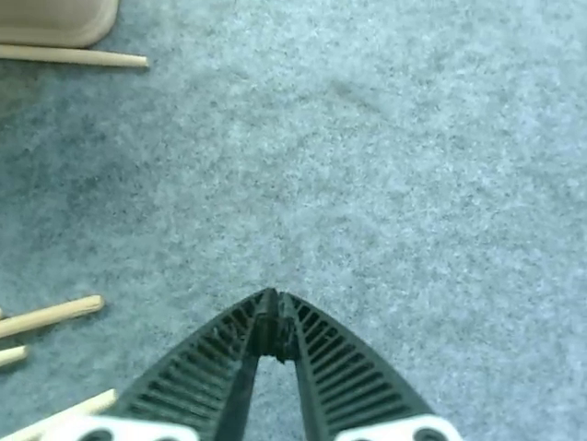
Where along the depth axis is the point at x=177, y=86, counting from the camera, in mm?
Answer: around 184 millimetres
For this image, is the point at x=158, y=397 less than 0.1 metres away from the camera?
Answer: yes
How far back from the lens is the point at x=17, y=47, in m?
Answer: around 0.180 metres
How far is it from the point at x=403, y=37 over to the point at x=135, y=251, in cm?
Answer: around 15.5 centimetres
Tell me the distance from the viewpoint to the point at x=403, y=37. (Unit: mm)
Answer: around 198 millimetres
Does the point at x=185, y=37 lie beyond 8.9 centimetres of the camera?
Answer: yes
